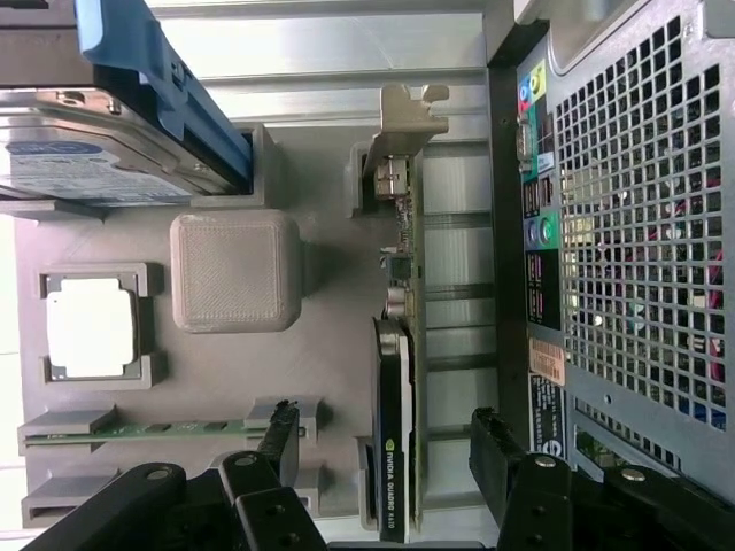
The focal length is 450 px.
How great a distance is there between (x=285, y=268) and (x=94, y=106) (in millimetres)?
56

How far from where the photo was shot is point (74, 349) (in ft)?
0.737

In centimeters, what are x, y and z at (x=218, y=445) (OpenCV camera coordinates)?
(-8.0, 8.9, 24.2)

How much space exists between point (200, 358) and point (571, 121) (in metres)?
0.213

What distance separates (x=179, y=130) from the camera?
125mm

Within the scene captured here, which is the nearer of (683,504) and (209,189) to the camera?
(683,504)

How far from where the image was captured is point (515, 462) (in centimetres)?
10.8

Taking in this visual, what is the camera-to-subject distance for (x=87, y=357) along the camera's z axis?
8.89 inches

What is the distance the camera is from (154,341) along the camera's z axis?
0.241 meters

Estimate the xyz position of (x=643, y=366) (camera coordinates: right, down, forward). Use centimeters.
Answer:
(9.1, 2.8, 14.7)

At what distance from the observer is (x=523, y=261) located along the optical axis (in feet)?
0.771

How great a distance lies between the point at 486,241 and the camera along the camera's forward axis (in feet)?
0.826

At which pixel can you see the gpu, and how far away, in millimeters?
(396, 380), 170 millimeters

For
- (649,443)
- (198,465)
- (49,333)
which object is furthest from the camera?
(198,465)

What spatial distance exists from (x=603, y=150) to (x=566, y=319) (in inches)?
2.80

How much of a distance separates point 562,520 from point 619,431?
0.346 ft

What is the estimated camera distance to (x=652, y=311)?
0.140 metres

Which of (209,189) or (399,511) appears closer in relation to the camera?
(399,511)
